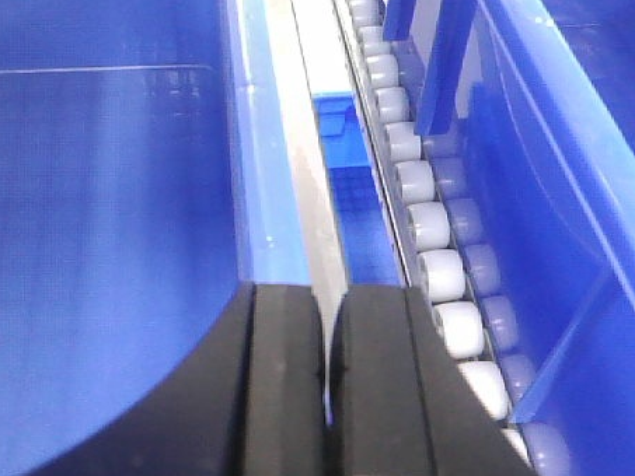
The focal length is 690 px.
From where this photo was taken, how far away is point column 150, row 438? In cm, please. Somewhere near 7.8 cm.
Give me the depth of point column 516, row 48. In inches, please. Maybe 10.1 in.
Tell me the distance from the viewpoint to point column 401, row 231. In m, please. 0.450 m from the camera.
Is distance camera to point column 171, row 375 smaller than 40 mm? No.
